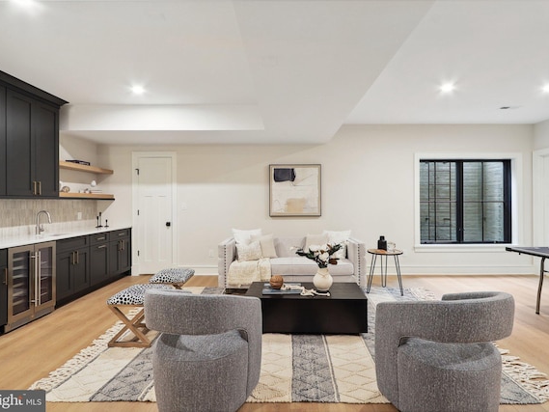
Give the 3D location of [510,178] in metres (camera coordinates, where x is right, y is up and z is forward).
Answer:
(4.25, 0.50, 5.51)

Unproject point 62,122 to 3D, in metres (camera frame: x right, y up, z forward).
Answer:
(-2.97, 1.18, 4.57)

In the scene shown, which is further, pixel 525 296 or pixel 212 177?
pixel 212 177

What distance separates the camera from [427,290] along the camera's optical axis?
14.5 ft

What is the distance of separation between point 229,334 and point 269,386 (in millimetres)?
560

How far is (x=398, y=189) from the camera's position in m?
5.46

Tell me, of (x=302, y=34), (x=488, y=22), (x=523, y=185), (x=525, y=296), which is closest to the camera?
(x=302, y=34)

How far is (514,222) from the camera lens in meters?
5.42

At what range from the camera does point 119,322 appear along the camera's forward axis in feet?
11.2

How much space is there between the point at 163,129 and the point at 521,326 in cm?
493

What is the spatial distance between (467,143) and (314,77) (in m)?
4.12

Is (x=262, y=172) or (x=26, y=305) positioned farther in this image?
(x=262, y=172)

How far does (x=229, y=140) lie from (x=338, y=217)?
228cm

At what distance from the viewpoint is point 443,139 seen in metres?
5.44

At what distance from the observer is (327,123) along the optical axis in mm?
4088

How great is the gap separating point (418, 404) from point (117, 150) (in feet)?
18.8

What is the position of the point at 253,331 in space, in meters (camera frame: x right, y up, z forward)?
(-0.13, -0.75, 1.90)

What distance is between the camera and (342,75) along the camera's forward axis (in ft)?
8.52

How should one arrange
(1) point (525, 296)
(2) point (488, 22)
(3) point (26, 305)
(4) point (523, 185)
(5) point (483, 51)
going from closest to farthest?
(2) point (488, 22) < (5) point (483, 51) < (3) point (26, 305) < (1) point (525, 296) < (4) point (523, 185)

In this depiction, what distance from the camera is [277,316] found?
3.06m

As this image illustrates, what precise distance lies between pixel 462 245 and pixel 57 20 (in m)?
6.10

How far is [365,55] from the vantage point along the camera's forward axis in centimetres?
223

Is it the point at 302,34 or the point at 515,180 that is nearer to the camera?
the point at 302,34
